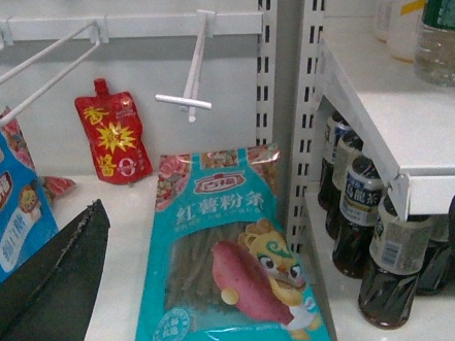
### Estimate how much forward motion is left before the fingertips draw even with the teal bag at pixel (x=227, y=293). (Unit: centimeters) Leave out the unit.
21.6

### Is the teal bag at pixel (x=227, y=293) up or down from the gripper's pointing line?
down

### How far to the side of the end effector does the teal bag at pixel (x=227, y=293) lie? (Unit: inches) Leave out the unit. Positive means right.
-0.7

